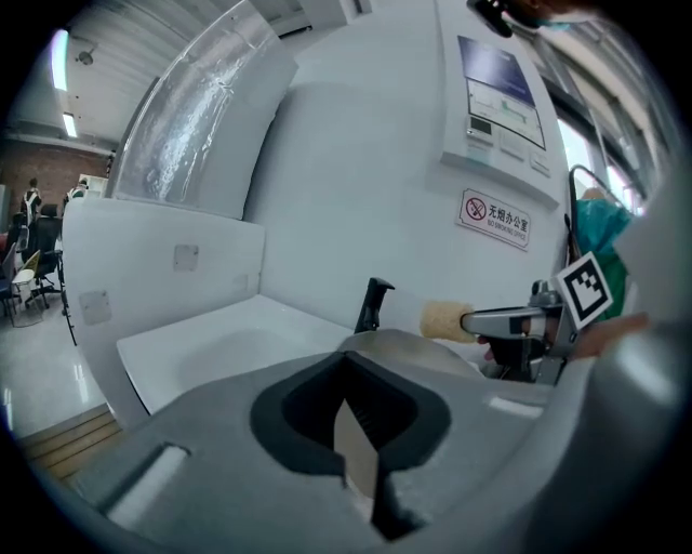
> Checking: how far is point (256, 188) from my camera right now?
19.7 inches
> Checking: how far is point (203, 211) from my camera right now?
12.8 inches
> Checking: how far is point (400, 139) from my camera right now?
15.5 inches
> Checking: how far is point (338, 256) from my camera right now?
18.0 inches
